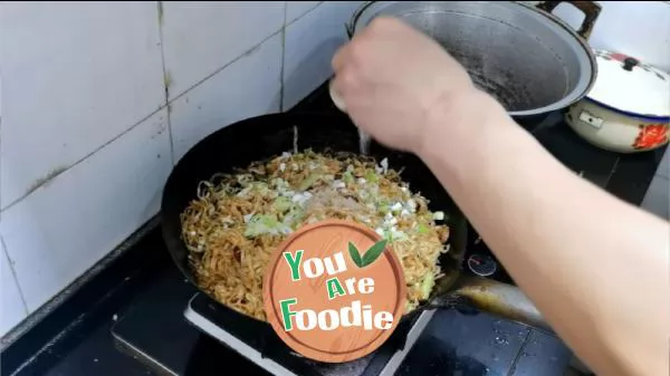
Q1. What's the distance between the metal pot lid at pixel (x=631, y=86) and the black wok at pixel (x=332, y=137), in metres? Number only.
A1. 0.42

